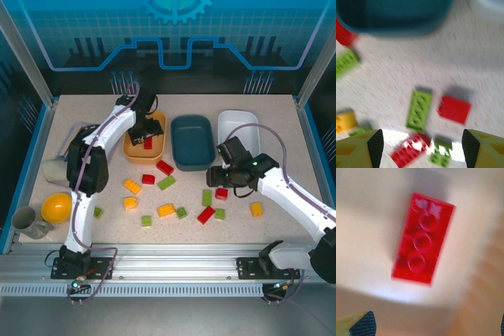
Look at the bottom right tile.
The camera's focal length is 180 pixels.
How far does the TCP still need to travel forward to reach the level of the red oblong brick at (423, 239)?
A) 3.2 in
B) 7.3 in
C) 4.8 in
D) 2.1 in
D)
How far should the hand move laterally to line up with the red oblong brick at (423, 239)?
left 0.4 in
